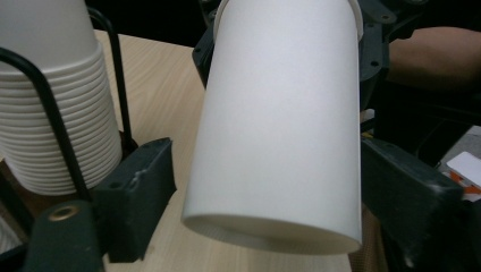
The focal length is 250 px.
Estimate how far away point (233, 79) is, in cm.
7.9
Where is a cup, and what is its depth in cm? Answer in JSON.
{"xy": [280, 124], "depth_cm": 6.8}
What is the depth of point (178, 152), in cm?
25.6
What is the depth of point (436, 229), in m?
0.06
